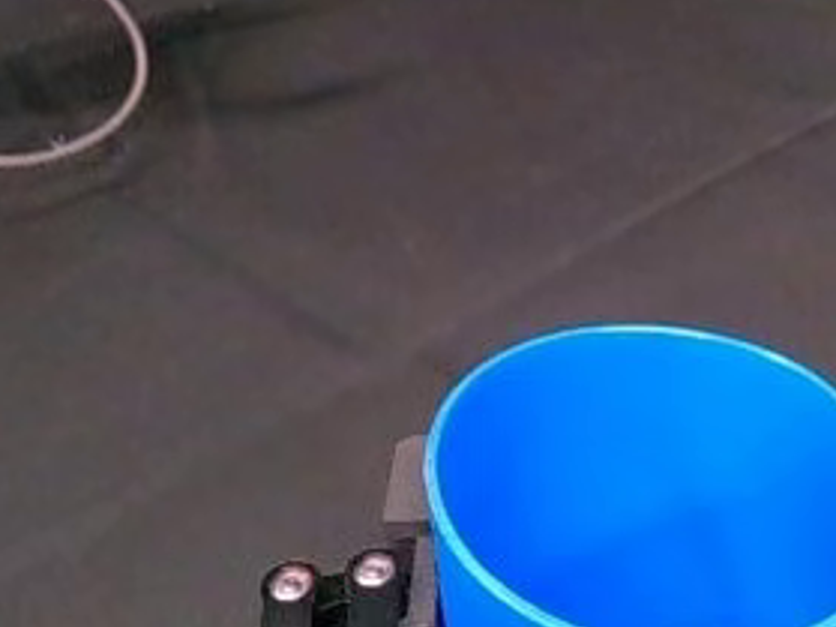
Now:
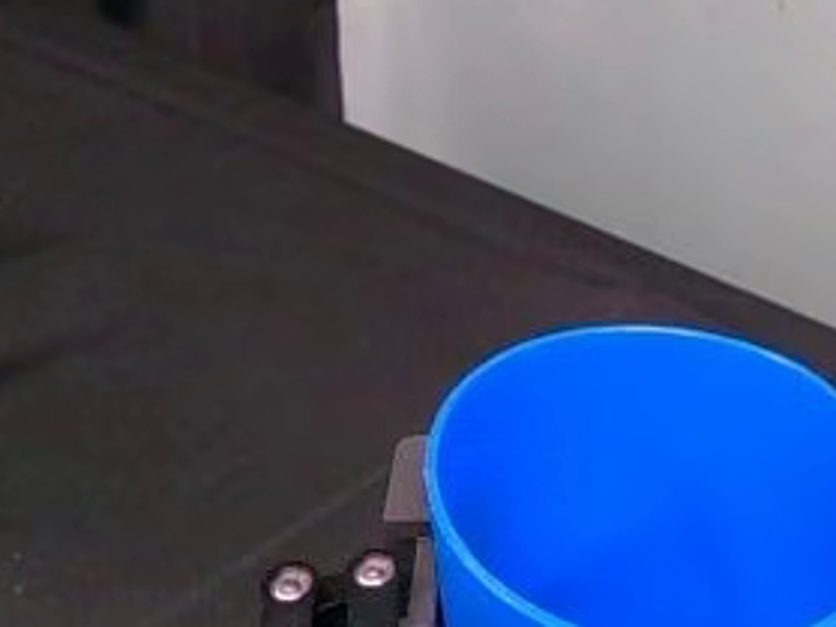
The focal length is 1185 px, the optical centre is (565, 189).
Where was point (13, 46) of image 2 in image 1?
out of view
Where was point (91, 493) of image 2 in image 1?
[450, 180]
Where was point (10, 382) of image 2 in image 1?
[352, 97]
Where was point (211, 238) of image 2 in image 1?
out of view
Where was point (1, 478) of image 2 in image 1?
[365, 166]
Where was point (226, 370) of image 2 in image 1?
[550, 94]
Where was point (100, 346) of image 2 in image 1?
[427, 73]
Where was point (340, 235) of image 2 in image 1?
out of view
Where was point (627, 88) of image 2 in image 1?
out of view
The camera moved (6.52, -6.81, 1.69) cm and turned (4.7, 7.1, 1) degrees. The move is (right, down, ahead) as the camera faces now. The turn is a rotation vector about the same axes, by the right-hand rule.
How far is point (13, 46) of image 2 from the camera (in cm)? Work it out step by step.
Match in image 1: out of view, so can't triangulate
Depth by eye ≈ 76.6 cm
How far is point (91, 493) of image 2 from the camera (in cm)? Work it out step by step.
Match in image 1: (450, 180)
Lens distortion: small
Without the rotation = (450, 180) rotated by (-4.7, -7.1, -1) degrees = (299, 282)
Disparity in y = 282 - 493 = -211 px
Pixels from centre = 282 - 189 = 93 px
Depth = (focal length * move down - pixels from centre * move ahead) / disparity = (1185 * (-6.81) - 93 * 1.69) / (-211) = (-8069.85 - 157.17) / (-211) = -8227.02 / (-211) = 39.0 cm
